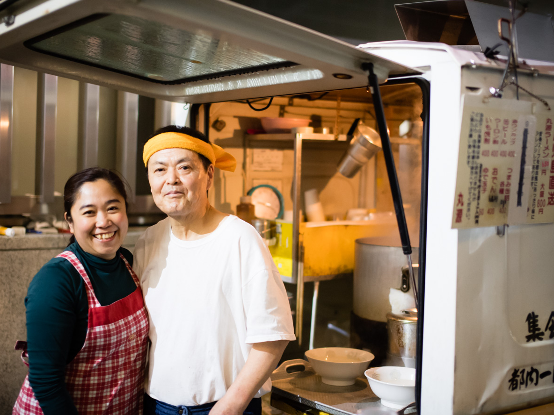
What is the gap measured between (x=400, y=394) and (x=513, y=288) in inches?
21.7

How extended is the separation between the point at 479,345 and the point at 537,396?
37cm

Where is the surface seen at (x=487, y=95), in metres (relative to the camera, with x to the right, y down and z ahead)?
(0.67, -0.36, 1.52)

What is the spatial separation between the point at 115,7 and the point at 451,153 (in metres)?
1.03

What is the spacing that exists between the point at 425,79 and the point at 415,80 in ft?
0.12

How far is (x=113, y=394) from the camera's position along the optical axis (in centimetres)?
164

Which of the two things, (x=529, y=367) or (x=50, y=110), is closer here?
(x=529, y=367)

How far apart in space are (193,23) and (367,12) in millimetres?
2809

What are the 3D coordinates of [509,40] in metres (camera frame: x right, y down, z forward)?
(0.72, -0.52, 1.49)

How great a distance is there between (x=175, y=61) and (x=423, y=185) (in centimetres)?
96

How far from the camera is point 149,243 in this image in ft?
6.14

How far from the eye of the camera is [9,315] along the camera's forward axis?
2374 mm

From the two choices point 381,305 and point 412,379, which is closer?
point 412,379

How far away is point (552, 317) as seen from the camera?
1.74 meters

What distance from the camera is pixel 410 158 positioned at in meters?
3.55

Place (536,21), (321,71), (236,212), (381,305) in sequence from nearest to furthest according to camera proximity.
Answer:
(321,71), (536,21), (381,305), (236,212)

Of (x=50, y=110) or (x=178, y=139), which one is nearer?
(x=178, y=139)

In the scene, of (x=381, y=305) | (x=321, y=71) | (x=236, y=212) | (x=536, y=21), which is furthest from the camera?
(x=236, y=212)

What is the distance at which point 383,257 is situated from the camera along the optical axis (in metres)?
2.49

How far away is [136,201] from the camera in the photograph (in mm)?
2934

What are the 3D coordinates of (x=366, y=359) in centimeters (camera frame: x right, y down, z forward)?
(39, 67, 211)

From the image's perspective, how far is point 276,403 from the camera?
2.00 m

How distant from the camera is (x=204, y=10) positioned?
44.9 inches
